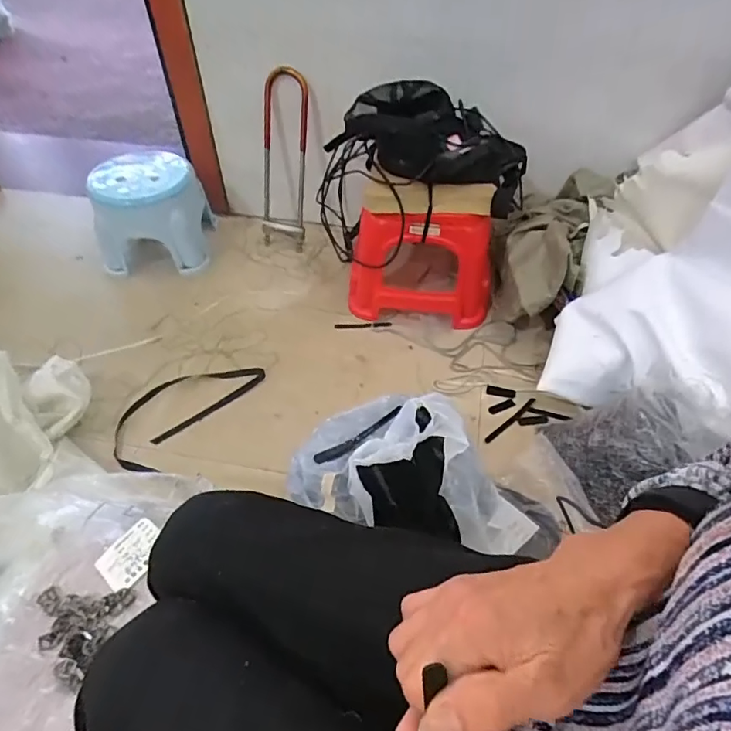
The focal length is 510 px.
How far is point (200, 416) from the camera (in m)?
0.959
